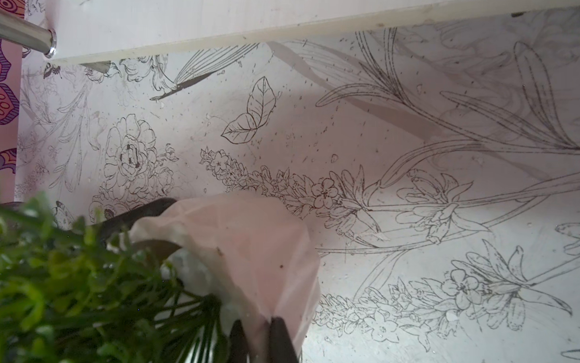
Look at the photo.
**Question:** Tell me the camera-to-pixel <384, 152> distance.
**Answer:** It's about 20.0cm away.

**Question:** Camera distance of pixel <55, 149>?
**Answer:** 39.7cm, roughly.

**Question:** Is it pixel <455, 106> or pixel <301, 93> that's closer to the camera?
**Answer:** Closer: pixel <455, 106>

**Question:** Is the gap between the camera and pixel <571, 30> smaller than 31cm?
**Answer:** yes

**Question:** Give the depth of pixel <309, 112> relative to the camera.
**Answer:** 22.2cm or so.

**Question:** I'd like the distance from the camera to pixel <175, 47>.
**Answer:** 20.5cm or so.

